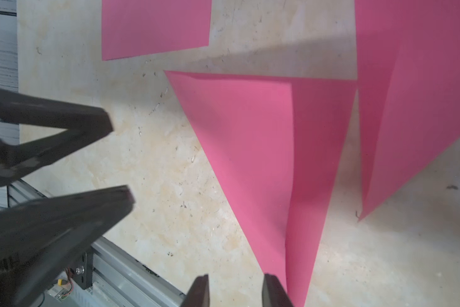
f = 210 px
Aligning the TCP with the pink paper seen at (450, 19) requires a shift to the right.
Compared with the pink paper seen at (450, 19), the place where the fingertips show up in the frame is lower.
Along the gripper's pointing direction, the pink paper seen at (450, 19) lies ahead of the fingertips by 74 mm.
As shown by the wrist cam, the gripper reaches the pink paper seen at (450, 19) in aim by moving up.
